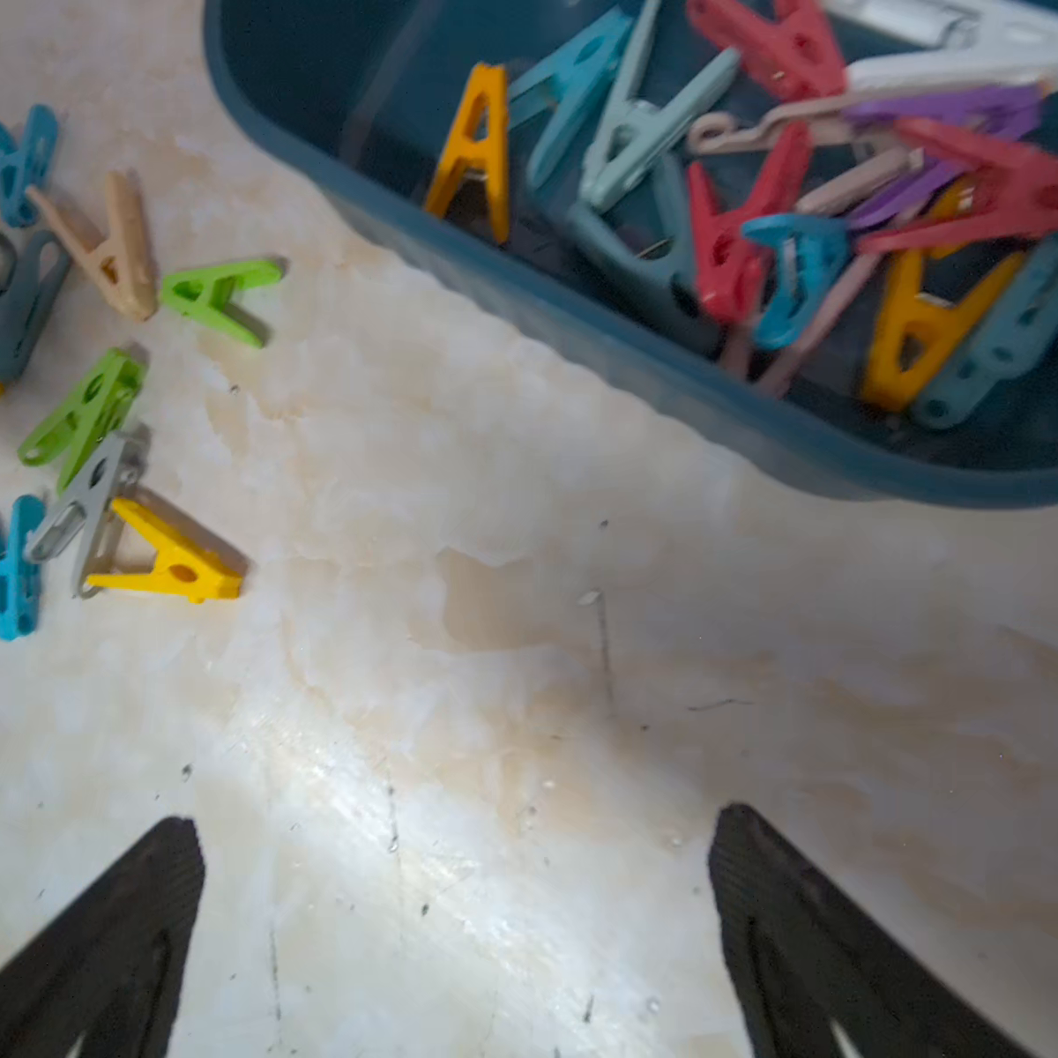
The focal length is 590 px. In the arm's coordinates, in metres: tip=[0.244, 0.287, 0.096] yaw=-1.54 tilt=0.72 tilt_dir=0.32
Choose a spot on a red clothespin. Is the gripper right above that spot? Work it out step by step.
Red clothespin: pixel (733, 262)
Going straight down, the gripper lands at: (532, 764)
Gap right in the picture ≈ 0.060 m
Gap up in the picture ≈ 0.125 m
Picture right, in the arm's axes = (cos(yaw), sin(yaw)) = (cos(-1.54), sin(-1.54)) = (0.031, -1.000)
Picture up, in the arm's axes = (-sin(yaw), cos(yaw)) = (1.000, 0.031)
Move = gap right × picture right + gap up × picture up = 0.060 × (0.031, -1.000) + 0.125 × (1.000, 0.031) = (0.127, -0.056) m
Goal = tip + move = (0.244, 0.287) + (0.127, -0.056) = (0.371, 0.231) m
Distance to move = √(0.127² + (-0.056)²) = 0.139 m
Lined up (within 0.02 m)? 0.139 ≥ 0.02, so no
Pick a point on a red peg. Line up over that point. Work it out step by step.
Red peg: pixel (791, 56)
Going straight down, the gripper lands at: (532, 764)
Gap right in the picture ≈ 0.084 m
Gap up in the picture ≈ 0.192 m
Picture right, in the arm's axes = (cos(yaw), sin(yaw)) = (cos(-1.54), sin(-1.54)) = (0.031, -1.000)
Picture up, in the arm's axes = (-sin(yaw), cos(yaw)) = (1.000, 0.031)
Move = gap right × picture right + gap up × picture up = 0.084 × (0.031, -1.000) + 0.192 × (1.000, 0.031) = (0.195, -0.078) m
Goal = tip + move = (0.244, 0.287) + (0.195, -0.078) = (0.439, 0.209) m
Distance to move = √(0.195² + (-0.078)²) = 0.210 m
Lined up before the move (within 0.02 m)? 0.210 ≥ 0.02, so no
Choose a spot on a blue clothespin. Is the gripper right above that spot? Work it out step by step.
Blue clothespin: pixel (21, 160)
Going straight down, the gripper lands at: (532, 764)
Gap right in the picture ≈ -0.210 m
Gap up in the picture ≈ 0.220 m
Picture right, in the arm's axes = (cos(yaw), sin(yaw)) = (cos(-1.54), sin(-1.54)) = (0.031, -1.000)
Picture up, in the arm's axes = (-sin(yaw), cos(yaw)) = (1.000, 0.031)
Move = gap right × picture right + gap up × picture up = -0.210 × (0.031, -1.000) + 0.220 × (1.000, 0.031) = (0.213, 0.217) m
Goal = tip + move = (0.244, 0.287) + (0.213, 0.217) = (0.457, 0.504) m
Distance to move = √(0.213² + 0.217²) = 0.304 m
Lined up (within 0.02 m)? 0.304 ≥ 0.02, so no
